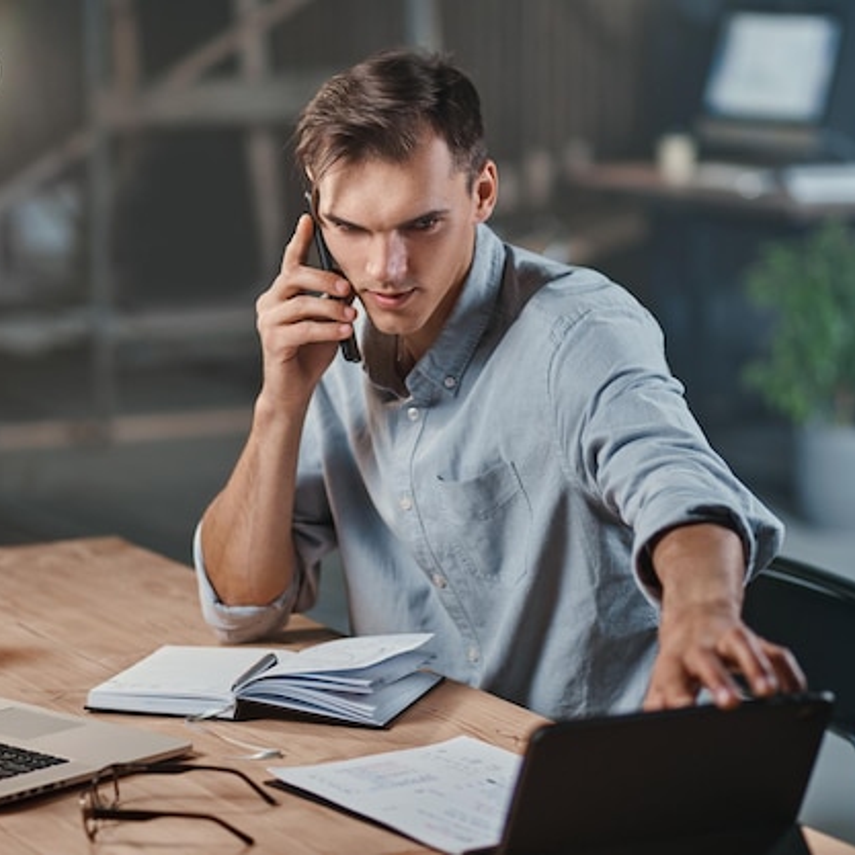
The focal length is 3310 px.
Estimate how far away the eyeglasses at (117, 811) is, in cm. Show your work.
Endpoints: (82, 796), (276, 806)
True size: about 13.7 cm
Apparent size = sqrt((276 - 82)^2 + (806 - 796)^2) = 194 px
Depth = focal length * true size / apparent size = 3310 * 13.7 / 194 = 233.7 cm
